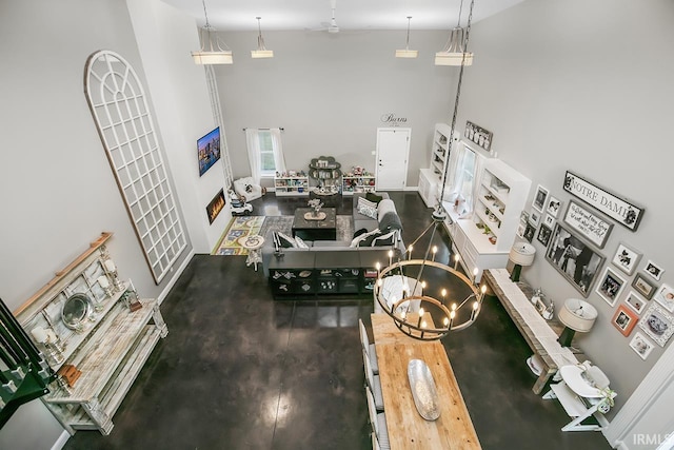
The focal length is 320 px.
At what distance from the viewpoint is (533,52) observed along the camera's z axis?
5.04 meters

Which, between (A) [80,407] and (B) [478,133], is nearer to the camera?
(A) [80,407]

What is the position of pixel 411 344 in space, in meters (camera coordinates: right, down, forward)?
(0.92, 1.48, 3.99)

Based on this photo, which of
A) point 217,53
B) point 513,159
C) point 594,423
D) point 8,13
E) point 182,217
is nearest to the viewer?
point 8,13

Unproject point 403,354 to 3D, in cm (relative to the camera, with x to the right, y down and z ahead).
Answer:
(80, 156, 387)

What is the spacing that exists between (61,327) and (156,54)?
433 centimetres

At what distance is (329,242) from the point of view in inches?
270

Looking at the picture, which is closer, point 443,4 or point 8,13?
point 8,13

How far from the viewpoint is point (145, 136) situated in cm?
538

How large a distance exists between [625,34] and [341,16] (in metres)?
4.63

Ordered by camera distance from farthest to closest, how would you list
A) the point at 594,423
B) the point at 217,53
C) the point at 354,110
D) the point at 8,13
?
the point at 354,110 → the point at 217,53 → the point at 594,423 → the point at 8,13

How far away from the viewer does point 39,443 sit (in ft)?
11.5

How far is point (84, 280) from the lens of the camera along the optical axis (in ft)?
13.3

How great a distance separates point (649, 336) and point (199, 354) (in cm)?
565

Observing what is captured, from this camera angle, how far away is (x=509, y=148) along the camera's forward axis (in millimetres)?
5836

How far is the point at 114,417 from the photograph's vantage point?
4.11 meters

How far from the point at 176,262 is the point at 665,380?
23.9 ft

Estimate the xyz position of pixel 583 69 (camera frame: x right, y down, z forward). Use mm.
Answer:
(3098, -1955, 4039)

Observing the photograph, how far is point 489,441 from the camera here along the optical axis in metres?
3.82

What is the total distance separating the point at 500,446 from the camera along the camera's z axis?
12.4 feet

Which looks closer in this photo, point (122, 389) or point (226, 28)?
point (122, 389)

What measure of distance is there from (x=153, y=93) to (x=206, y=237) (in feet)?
9.86

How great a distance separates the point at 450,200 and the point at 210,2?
657 cm
